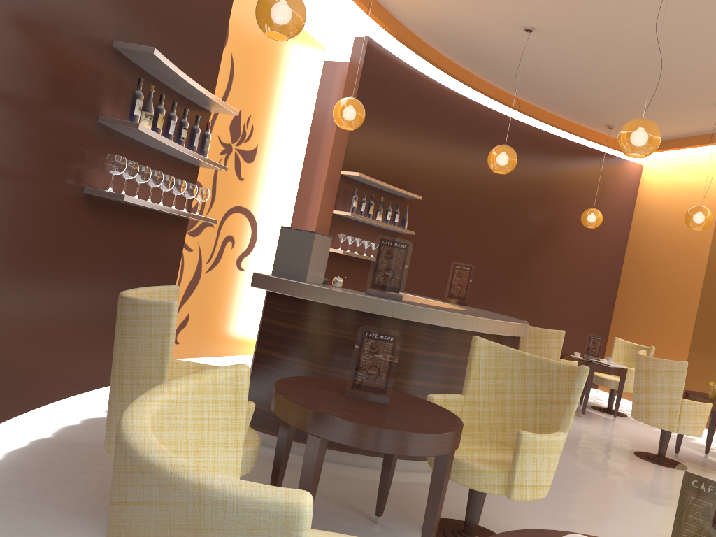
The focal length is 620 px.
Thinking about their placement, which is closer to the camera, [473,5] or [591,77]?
[473,5]

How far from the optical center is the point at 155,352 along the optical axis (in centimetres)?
225

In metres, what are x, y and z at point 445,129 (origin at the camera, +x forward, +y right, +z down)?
(8.17, 1.16, -1.84)

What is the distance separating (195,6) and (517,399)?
3476 mm

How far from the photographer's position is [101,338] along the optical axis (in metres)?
4.14

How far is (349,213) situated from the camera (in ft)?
22.1

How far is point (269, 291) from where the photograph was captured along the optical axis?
4034 millimetres

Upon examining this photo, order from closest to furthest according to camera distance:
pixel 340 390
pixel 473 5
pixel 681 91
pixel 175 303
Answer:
1. pixel 175 303
2. pixel 340 390
3. pixel 473 5
4. pixel 681 91

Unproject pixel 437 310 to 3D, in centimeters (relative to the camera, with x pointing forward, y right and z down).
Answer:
(402, 51, 27)

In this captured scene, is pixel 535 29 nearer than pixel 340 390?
No

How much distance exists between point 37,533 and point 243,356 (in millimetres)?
4658

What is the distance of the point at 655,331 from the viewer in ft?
30.2

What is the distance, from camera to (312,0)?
6414 mm

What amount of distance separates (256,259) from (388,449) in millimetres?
4916

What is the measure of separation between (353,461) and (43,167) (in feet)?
8.25

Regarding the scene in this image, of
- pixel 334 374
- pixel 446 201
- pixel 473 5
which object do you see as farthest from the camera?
pixel 446 201

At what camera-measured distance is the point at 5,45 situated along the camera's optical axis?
102 inches

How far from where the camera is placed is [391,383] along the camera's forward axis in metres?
2.85

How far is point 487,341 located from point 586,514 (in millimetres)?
1444

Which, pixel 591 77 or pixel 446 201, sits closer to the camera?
pixel 591 77

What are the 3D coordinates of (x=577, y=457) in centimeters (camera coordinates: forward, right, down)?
(550, 194, 168)

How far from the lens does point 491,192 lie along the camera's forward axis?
883cm

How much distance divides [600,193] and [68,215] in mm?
8333
